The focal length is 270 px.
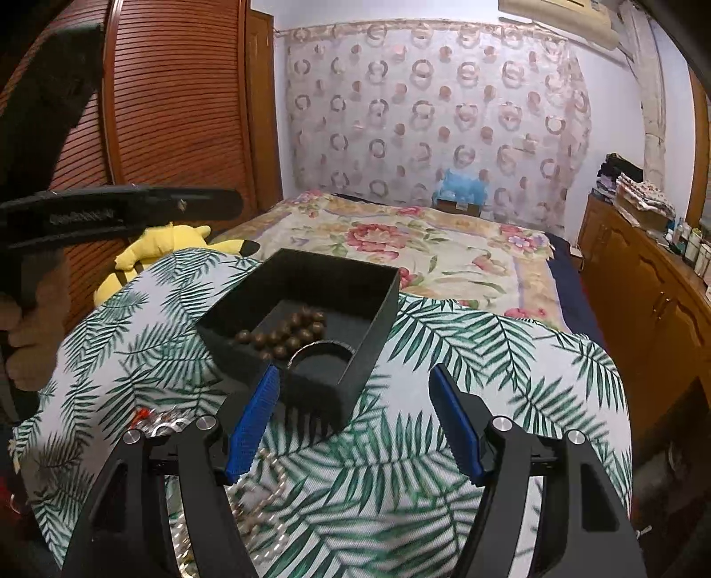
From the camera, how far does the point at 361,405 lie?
195 millimetres

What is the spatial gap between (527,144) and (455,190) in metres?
0.656

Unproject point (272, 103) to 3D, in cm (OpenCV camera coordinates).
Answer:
(-68.2, -163.3, 177.3)

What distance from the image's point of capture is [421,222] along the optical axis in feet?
3.938

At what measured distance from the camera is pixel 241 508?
12.8 cm

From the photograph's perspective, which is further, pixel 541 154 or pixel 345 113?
pixel 345 113

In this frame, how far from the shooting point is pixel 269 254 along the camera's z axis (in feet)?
3.110

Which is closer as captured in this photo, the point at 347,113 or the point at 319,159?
the point at 347,113

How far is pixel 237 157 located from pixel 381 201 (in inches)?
48.40

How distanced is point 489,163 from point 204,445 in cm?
206.6

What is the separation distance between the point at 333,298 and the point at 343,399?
13.2cm

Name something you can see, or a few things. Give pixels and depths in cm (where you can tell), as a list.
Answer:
- palm-leaf cloth (404,404): 19.3 cm
- pearl strand (262,494)
- silver bangle (307,351)
- brown wooden bead bracelet (284,335)
- black open box (355,378)

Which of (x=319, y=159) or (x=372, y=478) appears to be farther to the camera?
(x=319, y=159)

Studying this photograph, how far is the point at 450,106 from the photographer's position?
1449 mm

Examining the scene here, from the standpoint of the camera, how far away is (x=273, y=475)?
0.491 feet

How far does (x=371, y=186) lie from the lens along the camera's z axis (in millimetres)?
2023

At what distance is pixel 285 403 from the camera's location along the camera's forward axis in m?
0.194

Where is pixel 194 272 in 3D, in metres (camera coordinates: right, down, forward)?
(-0.240, -0.041, 0.361)
